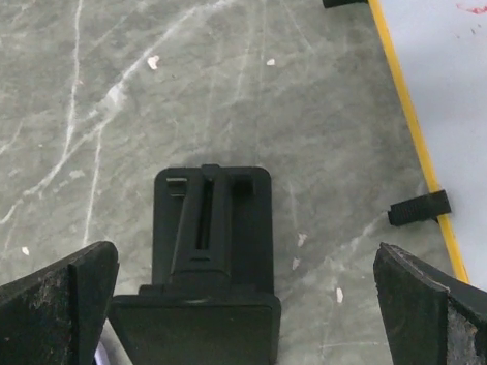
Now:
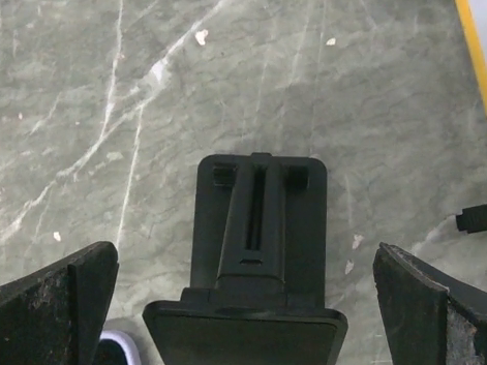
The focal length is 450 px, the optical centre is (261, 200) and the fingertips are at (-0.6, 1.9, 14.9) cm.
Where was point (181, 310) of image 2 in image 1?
[137, 302]
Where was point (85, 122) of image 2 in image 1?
[48, 144]
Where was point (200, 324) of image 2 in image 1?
[156, 314]
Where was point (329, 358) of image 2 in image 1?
[271, 339]
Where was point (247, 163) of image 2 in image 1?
[197, 175]
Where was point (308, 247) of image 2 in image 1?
[255, 246]
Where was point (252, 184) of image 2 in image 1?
[202, 193]
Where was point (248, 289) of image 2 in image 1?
[197, 283]
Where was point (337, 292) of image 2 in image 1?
[286, 286]
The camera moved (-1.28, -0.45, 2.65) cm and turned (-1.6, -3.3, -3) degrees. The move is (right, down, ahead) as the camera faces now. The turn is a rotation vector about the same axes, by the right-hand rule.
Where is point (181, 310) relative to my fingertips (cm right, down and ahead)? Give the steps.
Match in image 1: (137, 302)
Lens distortion: small
Without the rotation = (137, 302) rotated by (1.6, 3.3, 3) degrees = (160, 282)
Disparity in y = 282 − 310 = -28 px
Pixels from centre = 282 − 200 = 82 px
Depth = (focal length × move down − pixels from centre × move ahead) / disparity = (450 × (-0.45) − 82 × 2.65) / (-28) = (-202.5 − 217.3) / (-28) = -419.8 / (-28) = 15.0 cm
Right of the camera = (x − centre x) × depth / focal length = (181 − 261) × 15.0 / 450 = -2.7 cm
Down from the camera = (y − centre y) × depth / focal length = (310 − 200) × 15.0 / 450 = 3.7 cm
From the fingertips = (right, down, depth) − fingertips = (-2.7, 3.7, 15.0) − (-0.6, 1.9, 14.9) = (-2.1, 1.8, 0.1) cm
If I closed now, would that point be between the fingertips? maybe
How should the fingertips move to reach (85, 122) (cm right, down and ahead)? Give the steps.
Match in image 1: (48, 144)
Lens distortion: small
Without the rotation = (48, 144) rotated by (1.6, 3.3, 3) degrees = (82, 123)
Disparity in x = 82 − 85 = -3 px, too small to triangulate
Depth by eye ≈ 25.9 cm
Right of the camera = (x − centre x) × depth / focal length = (85 − 261) × 25.9 / 450 = -10.1 cm
Down from the camera = (y − centre y) × depth / focal length = (122 − 200) × 25.9 / 450 = -4.5 cm
From the fingertips = (right, down, depth) − fingertips = (-10.1, -4.5, 25.9) − (-0.6, 1.9, 14.9) = (-9.5, -6.4, 11.0) cm
If I closed now, would that point be between the fingertips? no
